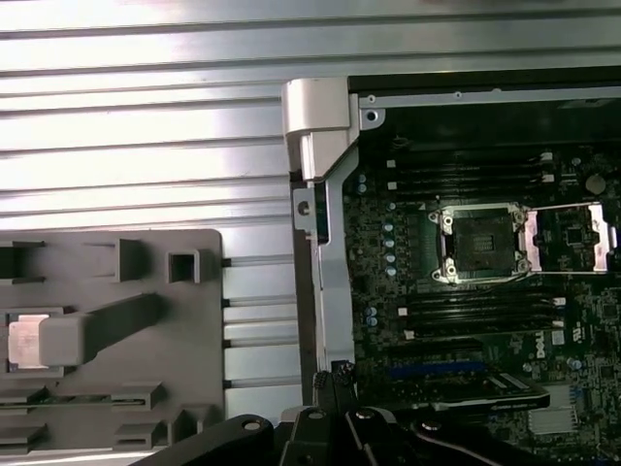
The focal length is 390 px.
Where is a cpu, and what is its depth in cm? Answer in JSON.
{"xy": [24, 340], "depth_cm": 35.2}
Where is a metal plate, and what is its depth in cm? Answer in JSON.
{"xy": [572, 238], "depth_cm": 37.0}
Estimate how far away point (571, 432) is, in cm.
36.4
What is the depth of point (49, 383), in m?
0.366
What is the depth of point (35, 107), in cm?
38.1
